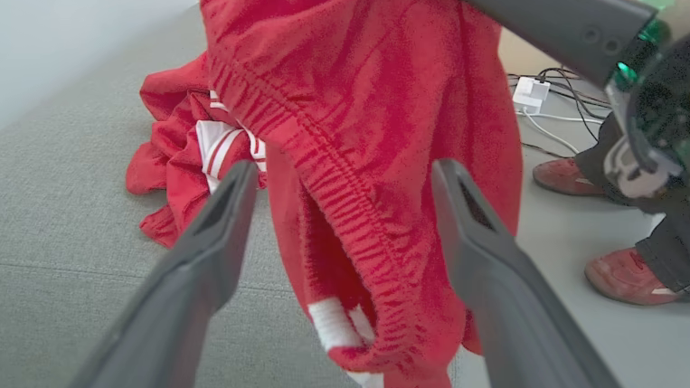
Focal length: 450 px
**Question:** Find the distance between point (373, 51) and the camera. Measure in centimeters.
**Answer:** about 14.4cm

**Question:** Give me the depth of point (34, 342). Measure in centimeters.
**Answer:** about 37.1cm

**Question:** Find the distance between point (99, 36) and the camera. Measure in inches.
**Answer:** about 31.3in

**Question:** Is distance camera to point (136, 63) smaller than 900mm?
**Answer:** yes

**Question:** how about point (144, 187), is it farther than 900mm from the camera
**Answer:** no

